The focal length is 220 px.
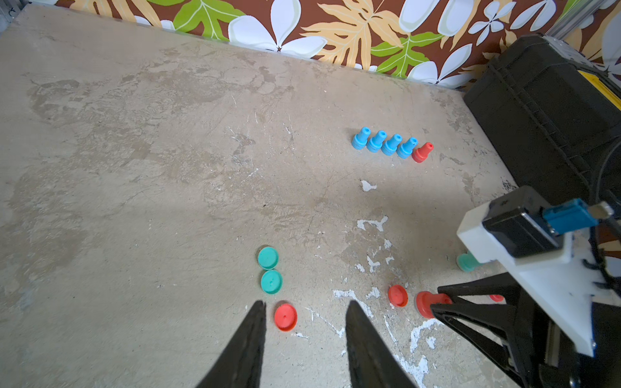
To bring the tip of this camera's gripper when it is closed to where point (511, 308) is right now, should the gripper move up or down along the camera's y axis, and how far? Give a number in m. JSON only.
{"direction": "down", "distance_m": 0.034}

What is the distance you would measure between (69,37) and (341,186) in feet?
1.64

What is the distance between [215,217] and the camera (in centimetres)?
28.6

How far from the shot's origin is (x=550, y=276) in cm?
13.6

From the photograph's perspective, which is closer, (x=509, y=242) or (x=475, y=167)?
(x=509, y=242)

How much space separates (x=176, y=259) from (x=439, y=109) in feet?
2.17

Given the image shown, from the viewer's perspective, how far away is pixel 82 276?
0.723 ft

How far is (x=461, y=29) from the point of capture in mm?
561

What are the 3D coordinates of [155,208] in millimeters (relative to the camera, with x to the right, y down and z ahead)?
(-188, 20, 270)

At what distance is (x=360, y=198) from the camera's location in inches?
14.46

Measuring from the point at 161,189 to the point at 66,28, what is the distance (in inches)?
13.30

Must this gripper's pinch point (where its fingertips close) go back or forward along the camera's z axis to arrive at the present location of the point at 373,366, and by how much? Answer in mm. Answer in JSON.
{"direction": "back", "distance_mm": 33}

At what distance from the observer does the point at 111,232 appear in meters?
0.24

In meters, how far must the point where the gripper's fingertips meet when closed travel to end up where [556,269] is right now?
0.16

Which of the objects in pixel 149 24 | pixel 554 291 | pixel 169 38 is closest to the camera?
pixel 554 291

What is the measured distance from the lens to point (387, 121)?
489 millimetres

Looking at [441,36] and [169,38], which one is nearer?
[169,38]

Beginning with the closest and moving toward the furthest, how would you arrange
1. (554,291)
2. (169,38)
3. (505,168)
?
(554,291)
(169,38)
(505,168)

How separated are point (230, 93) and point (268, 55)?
154mm

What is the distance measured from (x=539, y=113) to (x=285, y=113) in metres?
0.55

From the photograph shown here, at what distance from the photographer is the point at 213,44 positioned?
0.45m

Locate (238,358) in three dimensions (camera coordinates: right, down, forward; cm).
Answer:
(-2.0, 4.6, 6.4)

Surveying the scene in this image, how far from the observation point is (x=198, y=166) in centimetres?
31.2

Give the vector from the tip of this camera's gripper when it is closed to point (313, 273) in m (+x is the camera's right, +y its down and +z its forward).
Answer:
(0.008, 0.051, 0.192)

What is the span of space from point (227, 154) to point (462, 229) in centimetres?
30.4

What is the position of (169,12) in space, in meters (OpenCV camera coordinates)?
(-0.278, -0.338, 0.439)
